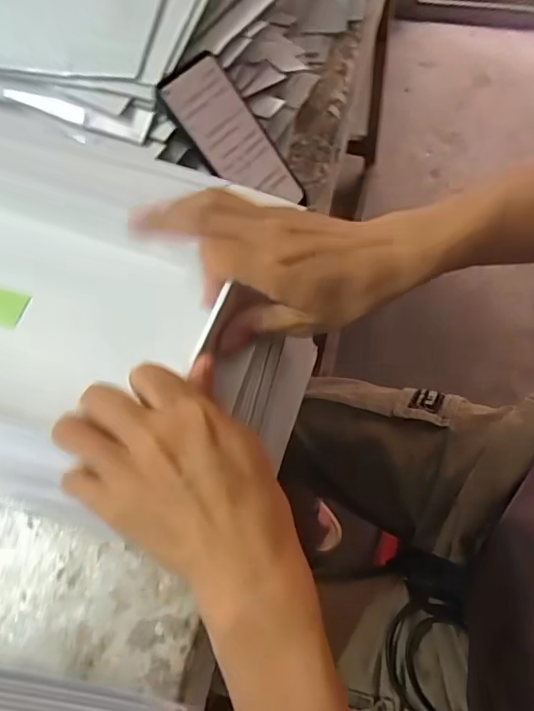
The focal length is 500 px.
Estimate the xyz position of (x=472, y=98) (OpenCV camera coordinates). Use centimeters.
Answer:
(66.4, -80.4, 161.5)

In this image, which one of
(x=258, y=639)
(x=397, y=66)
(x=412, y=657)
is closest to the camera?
(x=258, y=639)

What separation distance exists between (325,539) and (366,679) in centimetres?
54.6

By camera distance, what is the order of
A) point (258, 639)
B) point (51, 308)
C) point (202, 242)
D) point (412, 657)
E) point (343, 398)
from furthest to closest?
point (343, 398) > point (412, 657) > point (51, 308) > point (202, 242) > point (258, 639)

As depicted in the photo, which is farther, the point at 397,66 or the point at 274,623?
the point at 397,66

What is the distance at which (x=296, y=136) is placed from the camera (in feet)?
1.93

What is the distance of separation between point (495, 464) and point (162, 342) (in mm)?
361

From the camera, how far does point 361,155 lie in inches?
55.27

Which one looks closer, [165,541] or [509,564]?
[165,541]

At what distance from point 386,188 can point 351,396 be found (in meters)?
1.07

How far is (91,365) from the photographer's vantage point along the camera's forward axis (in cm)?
33.1

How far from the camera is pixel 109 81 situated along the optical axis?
487mm

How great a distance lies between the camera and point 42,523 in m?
0.41

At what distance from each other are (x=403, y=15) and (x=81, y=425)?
189.1 centimetres

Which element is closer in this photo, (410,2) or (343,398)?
(343,398)

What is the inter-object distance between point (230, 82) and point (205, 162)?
0.253ft

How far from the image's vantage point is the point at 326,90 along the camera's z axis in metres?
0.61

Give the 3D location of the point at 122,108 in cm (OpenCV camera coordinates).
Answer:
(-12.9, -22.1, 49.5)

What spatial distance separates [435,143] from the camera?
58.47 inches

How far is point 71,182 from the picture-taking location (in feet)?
1.32

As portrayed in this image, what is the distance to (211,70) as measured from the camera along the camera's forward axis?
1.598 feet

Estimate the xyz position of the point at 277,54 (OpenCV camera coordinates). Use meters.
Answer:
(0.015, -0.313, 0.561)

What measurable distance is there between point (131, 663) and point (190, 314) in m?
0.25
